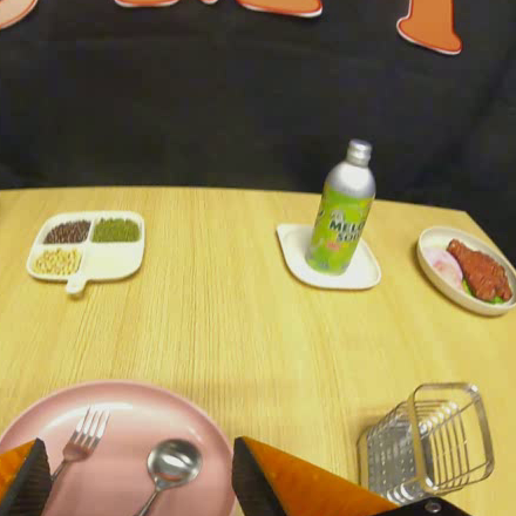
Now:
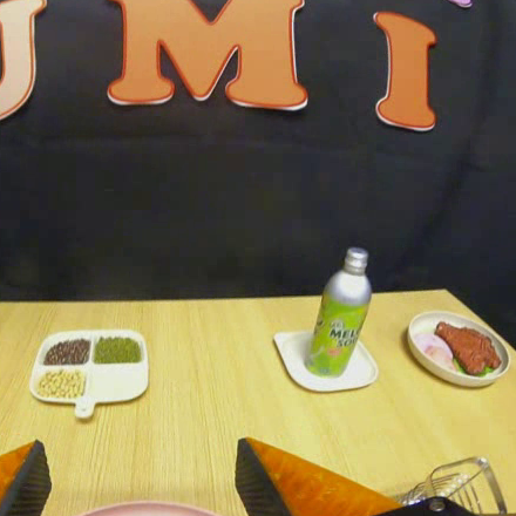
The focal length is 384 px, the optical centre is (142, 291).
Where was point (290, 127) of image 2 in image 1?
[303, 33]
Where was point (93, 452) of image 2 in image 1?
[79, 329]
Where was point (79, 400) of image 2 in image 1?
[72, 277]
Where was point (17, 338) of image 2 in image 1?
[20, 221]
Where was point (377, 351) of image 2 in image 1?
[382, 255]
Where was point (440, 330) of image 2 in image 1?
[452, 247]
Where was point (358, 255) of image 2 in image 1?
[361, 146]
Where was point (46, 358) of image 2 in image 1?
[46, 238]
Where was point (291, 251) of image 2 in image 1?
[302, 148]
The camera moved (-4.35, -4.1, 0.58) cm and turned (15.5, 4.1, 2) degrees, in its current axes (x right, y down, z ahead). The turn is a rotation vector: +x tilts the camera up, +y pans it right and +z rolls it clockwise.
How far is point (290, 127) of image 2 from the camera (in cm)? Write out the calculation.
Match in image 1: (303, 33)
Lens distortion: too large to triangulate
Depth ≈ 62.8 cm
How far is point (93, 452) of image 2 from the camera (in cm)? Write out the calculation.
Match in image 1: (79, 329)
Lens distortion: too large to triangulate
Depth ≈ 40.7 cm
